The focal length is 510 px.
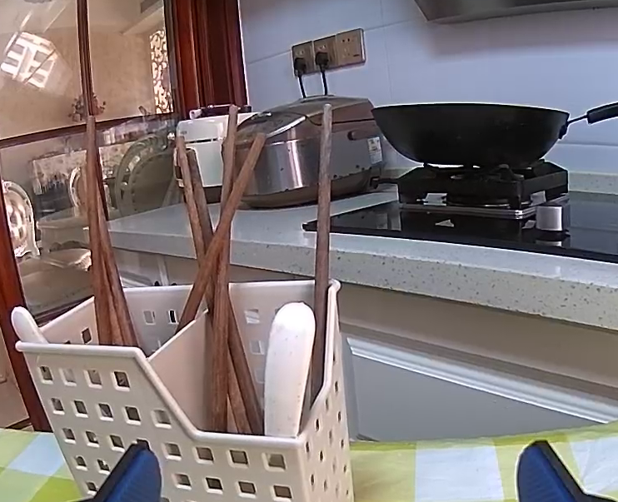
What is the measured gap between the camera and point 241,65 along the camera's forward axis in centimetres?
155.8

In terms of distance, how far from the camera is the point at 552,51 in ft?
2.90

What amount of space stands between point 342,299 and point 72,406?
429mm

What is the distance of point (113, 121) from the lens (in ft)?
4.74

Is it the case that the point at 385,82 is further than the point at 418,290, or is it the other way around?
the point at 385,82

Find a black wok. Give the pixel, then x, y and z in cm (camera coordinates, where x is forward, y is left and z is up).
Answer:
(465, 135), at (65.8, -20.8, 15.9)

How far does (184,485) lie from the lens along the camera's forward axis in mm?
223

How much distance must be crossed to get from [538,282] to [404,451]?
0.616 feet

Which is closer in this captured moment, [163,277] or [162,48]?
[163,277]

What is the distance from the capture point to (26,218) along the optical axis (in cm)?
126.7

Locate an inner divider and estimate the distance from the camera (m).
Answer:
(182, 368), 0.240 m

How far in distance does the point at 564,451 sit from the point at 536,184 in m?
0.46

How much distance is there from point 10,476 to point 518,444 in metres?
0.41

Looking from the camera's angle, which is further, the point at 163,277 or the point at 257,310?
the point at 163,277

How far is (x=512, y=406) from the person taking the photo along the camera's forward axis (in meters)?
0.48

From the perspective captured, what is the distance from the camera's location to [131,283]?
3.708 feet

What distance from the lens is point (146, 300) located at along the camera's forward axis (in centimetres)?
29.3

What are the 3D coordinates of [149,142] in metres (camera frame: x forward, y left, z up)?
(1.547, 0.501, 0.349)

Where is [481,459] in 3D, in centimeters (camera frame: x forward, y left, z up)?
(31.8, -11.9, -14.2)
